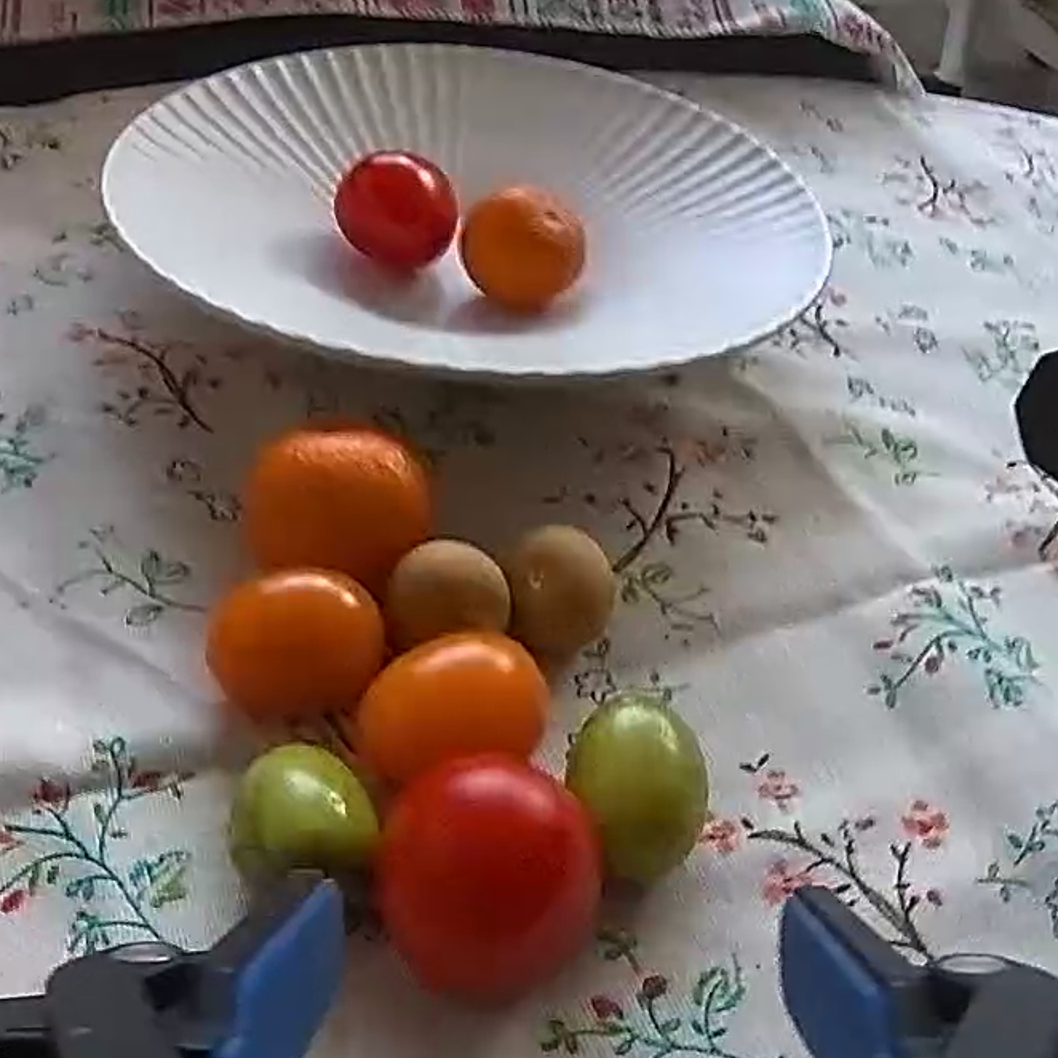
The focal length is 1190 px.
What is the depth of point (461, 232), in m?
0.34
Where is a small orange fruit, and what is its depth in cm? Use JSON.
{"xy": [525, 248], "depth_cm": 33.1}
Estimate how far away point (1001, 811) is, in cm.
24.3
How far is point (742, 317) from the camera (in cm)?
30.7
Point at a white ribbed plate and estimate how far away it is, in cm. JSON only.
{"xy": [213, 176], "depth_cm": 33.7}
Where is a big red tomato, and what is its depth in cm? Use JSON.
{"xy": [488, 871], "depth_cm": 18.9}
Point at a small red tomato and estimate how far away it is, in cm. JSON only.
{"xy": [397, 208], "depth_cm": 32.9}
